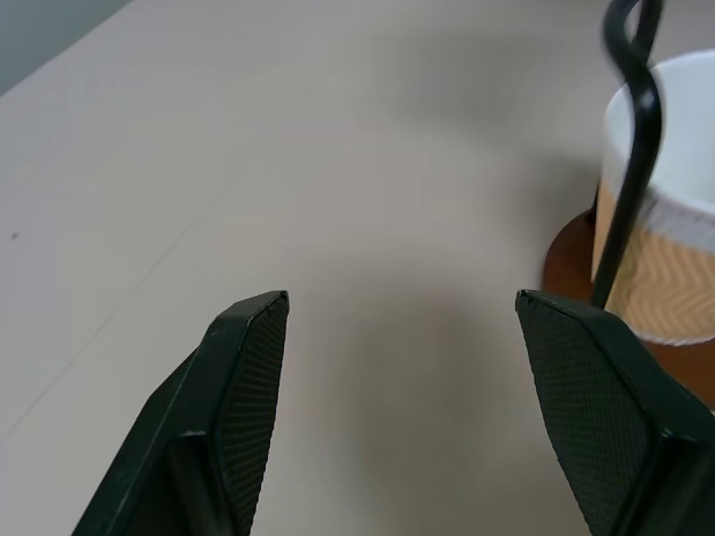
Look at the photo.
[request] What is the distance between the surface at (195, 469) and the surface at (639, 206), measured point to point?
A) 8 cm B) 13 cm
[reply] B
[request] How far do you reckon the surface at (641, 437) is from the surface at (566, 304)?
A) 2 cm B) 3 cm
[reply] B
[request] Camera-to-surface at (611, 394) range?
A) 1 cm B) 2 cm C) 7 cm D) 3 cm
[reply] C
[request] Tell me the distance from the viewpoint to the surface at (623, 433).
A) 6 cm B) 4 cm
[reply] A
